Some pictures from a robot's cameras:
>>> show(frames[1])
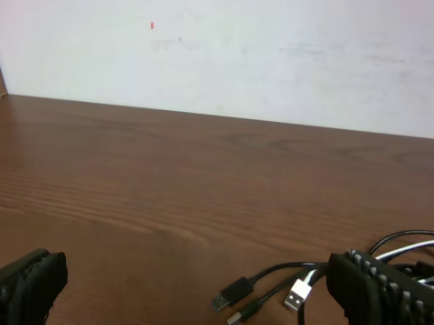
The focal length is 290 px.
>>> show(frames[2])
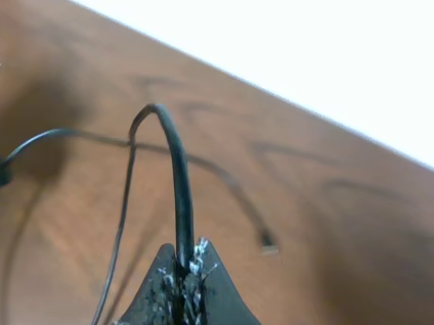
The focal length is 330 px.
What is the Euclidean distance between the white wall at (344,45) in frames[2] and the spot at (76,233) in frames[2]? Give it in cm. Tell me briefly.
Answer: Estimated: 36.1cm.
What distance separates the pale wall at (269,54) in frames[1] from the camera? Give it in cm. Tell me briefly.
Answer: The depth is 54.2cm.
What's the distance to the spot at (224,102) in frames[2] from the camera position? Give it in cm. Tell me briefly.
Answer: About 46.7cm from the camera.
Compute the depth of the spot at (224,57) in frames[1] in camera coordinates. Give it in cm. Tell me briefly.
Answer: Its depth is about 55.3cm.
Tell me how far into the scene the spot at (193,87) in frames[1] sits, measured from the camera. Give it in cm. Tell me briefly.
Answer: Around 58.8cm.
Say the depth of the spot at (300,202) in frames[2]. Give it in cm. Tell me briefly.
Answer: I'd say 38.6cm.
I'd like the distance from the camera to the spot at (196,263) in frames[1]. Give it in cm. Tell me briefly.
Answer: Somewhere near 29.3cm.
